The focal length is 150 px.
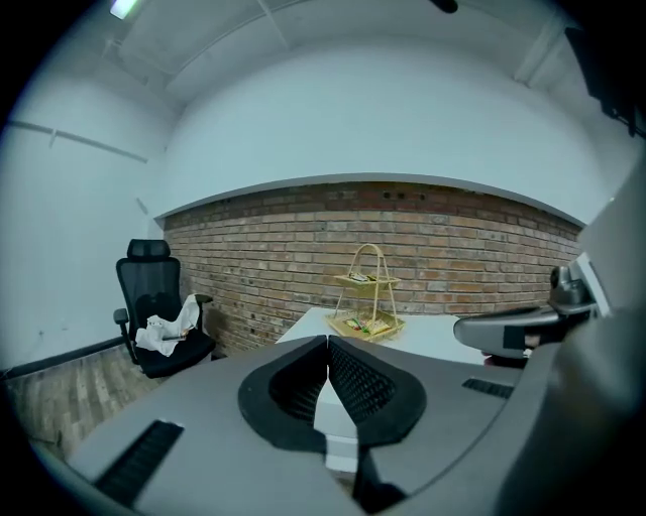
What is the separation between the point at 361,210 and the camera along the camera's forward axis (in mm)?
750

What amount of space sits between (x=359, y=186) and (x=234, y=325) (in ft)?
4.057

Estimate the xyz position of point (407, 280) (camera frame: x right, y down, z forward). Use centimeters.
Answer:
(41.3, 9.8, 71.0)

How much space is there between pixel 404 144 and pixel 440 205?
352 mm

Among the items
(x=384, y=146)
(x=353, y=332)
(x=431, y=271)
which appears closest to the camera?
(x=353, y=332)

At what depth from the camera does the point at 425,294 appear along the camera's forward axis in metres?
0.689

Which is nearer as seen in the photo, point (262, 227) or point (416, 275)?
point (416, 275)

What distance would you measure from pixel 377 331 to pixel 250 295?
2.634ft

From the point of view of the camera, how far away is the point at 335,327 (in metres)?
0.536

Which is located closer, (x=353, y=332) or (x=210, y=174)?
(x=353, y=332)

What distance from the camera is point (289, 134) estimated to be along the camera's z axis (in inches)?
27.27

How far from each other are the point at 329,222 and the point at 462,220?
715 mm

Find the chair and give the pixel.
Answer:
(149, 276)

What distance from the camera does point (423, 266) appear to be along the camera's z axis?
688mm

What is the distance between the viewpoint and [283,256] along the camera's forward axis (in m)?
0.862

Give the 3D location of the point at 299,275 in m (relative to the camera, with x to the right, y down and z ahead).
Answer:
(-0.144, 0.081, 0.844)

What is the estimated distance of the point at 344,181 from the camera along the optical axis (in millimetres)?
706

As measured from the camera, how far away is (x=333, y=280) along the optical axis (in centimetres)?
79.9
